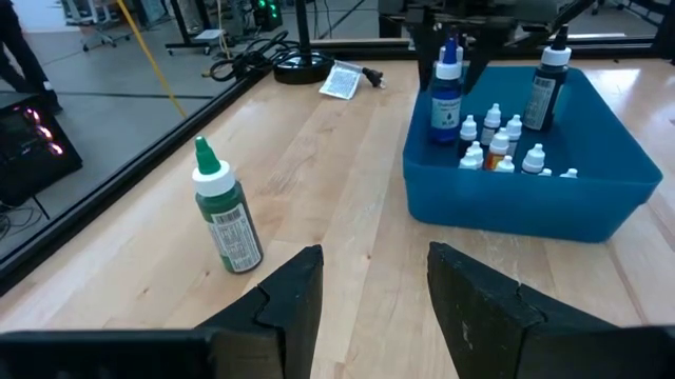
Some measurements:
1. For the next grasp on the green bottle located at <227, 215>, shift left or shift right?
Left
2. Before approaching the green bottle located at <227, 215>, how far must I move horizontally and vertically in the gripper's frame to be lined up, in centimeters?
Left by 9.6 centimeters; down by 4.8 centimeters
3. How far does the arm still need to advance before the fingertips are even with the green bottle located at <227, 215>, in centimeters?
About 13.8 centimeters
